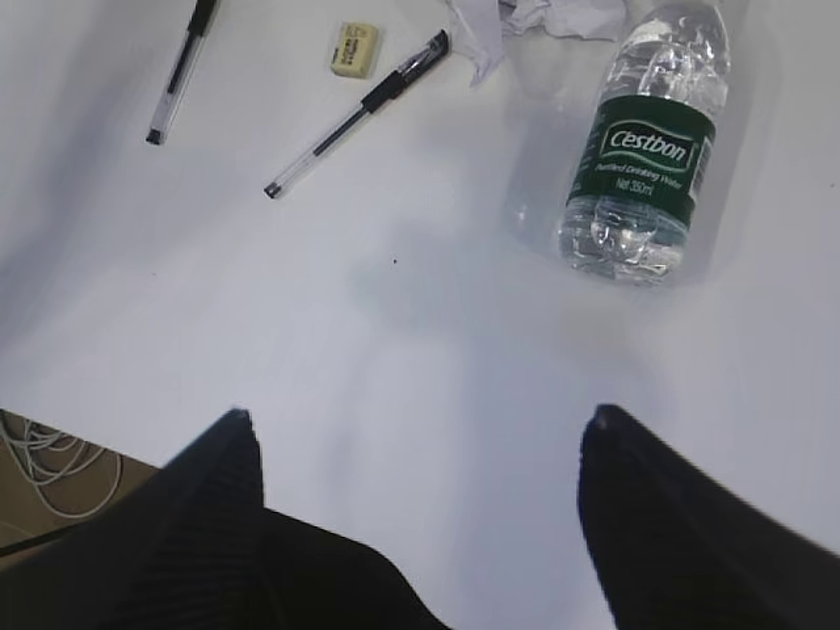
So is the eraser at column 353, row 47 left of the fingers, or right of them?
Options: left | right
left
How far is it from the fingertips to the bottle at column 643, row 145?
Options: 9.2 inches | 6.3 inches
9.2 inches
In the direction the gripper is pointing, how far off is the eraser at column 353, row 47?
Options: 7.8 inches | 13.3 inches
13.3 inches
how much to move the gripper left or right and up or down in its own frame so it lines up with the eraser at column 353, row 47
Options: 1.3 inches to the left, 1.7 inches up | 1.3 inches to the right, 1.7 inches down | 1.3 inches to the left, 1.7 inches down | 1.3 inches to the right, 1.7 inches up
1.3 inches to the left, 1.7 inches up
